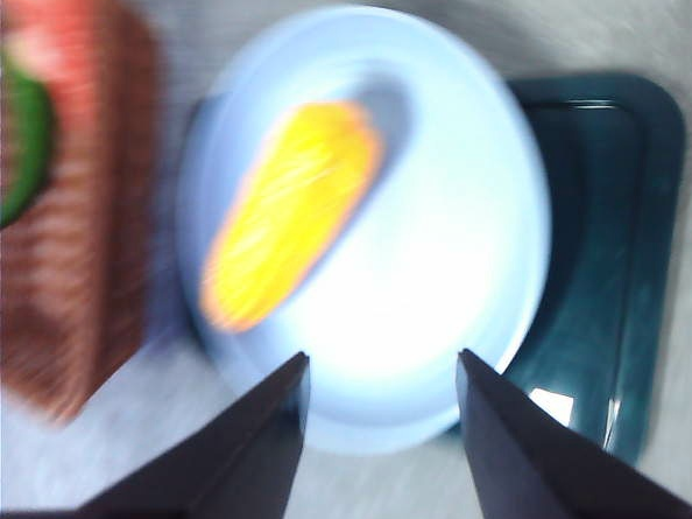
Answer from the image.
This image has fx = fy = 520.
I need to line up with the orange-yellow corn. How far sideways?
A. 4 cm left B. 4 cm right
A
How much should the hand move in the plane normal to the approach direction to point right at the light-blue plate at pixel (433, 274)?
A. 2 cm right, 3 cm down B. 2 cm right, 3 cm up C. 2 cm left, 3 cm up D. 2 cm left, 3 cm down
A
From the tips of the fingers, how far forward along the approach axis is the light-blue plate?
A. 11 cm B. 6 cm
A
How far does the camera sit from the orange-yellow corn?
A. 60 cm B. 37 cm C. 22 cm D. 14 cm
C
